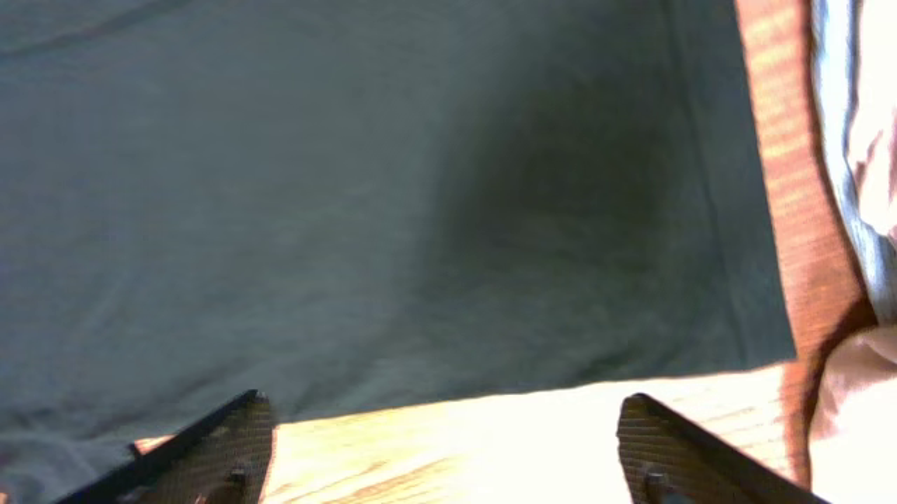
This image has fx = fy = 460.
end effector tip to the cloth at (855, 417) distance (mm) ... 165
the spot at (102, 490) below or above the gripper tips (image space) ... below
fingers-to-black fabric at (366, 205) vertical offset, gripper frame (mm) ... 6 up
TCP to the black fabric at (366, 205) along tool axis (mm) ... 119
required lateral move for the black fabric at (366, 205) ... left
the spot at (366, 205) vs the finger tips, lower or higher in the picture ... higher
